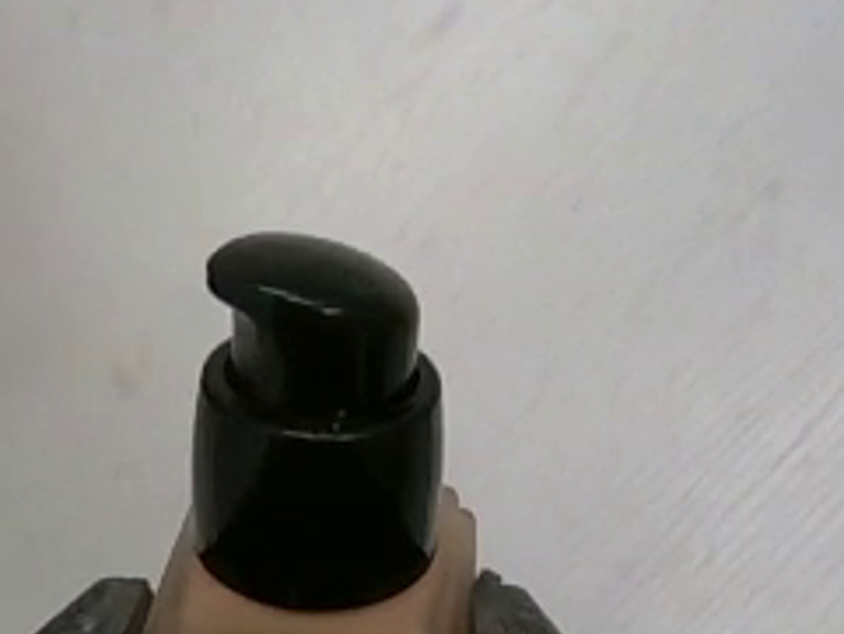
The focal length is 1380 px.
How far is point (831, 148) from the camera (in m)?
0.294
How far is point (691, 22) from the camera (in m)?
0.294
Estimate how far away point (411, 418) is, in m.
0.122
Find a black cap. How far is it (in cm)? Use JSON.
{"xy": [320, 397], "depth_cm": 11.8}
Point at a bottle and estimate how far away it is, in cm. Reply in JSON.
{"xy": [309, 614], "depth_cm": 13.0}
